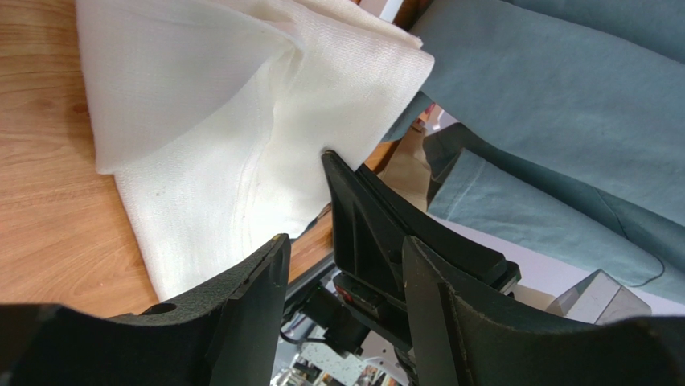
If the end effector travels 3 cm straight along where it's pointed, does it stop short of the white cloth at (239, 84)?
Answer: Yes.
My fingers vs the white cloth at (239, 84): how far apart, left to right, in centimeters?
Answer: 4.6 cm left.
